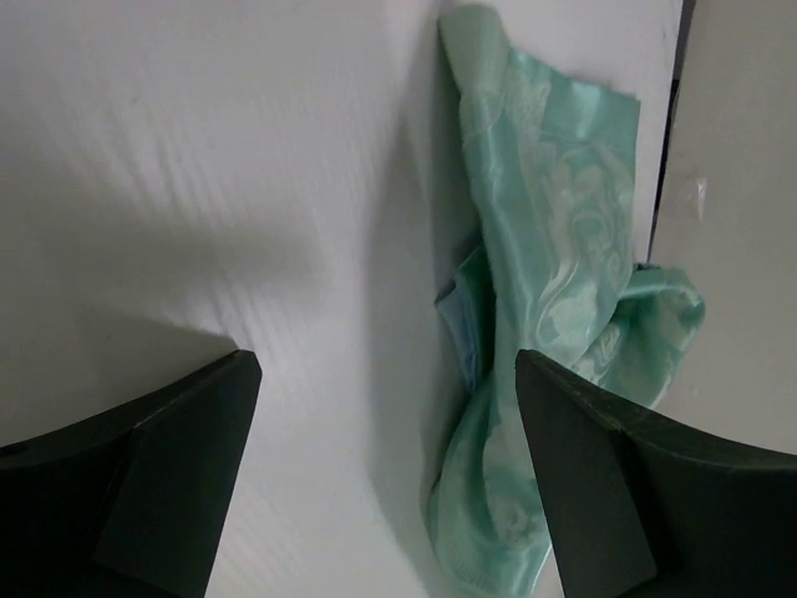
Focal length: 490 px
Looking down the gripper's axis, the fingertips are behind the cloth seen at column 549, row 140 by 5.0 inches.
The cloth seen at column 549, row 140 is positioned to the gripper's right.
